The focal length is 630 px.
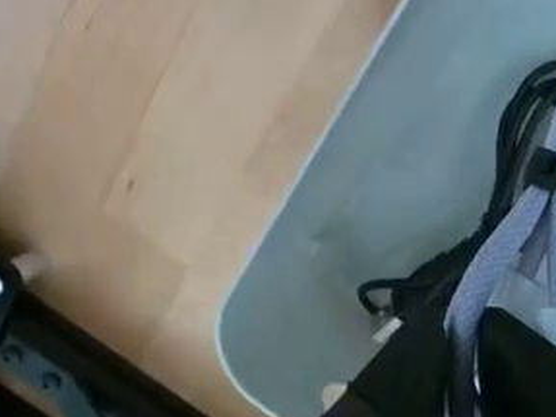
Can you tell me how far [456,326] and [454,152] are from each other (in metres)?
0.153

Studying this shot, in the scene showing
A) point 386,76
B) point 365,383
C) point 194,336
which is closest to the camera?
point 365,383

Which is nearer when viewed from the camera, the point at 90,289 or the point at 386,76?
the point at 386,76

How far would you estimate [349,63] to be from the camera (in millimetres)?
244

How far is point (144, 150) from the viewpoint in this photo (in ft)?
0.899

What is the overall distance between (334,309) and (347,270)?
0.017m

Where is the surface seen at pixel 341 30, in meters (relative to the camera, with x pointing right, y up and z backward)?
(0.025, 0.068, -0.242)

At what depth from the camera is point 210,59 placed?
0.259m

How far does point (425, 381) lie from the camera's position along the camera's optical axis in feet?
0.240

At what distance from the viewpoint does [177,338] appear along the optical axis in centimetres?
29.1

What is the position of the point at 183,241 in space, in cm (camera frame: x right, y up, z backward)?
(-3.9, -1.4, -27.9)

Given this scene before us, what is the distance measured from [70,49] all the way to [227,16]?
0.067 metres

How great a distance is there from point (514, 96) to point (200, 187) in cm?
13.2

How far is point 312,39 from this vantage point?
0.246 m

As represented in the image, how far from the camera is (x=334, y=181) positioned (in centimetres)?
24.6

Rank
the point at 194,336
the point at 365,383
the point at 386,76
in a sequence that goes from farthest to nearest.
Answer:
the point at 194,336 > the point at 386,76 > the point at 365,383

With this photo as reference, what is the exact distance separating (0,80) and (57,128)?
0.098 ft

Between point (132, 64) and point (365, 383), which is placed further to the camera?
point (132, 64)

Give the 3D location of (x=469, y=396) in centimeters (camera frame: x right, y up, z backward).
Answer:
(2.8, -2.8, -8.8)

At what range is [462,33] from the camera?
22.2 cm

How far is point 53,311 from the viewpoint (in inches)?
11.89

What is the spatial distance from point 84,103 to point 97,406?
126 mm
